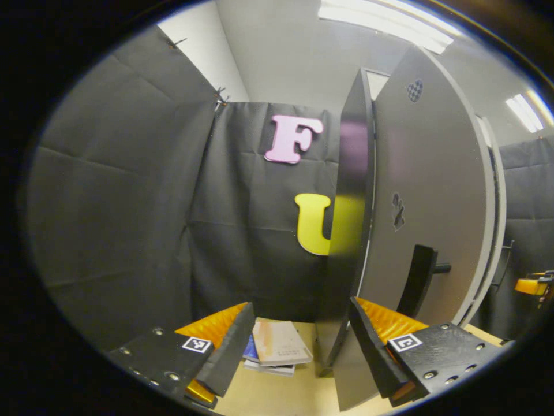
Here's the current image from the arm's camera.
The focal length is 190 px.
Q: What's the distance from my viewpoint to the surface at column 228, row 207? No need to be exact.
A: 93 cm
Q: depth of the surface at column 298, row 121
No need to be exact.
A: 98 cm
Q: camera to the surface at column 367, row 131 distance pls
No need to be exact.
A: 36 cm
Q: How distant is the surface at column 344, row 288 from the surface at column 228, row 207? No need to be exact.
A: 72 cm
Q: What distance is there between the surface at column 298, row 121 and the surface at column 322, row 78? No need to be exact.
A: 154 cm
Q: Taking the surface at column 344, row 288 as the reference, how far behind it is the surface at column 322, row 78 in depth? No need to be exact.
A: 136 cm
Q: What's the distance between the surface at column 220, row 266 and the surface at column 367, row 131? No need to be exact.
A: 92 cm
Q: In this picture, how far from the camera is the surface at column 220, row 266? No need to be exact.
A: 89 cm
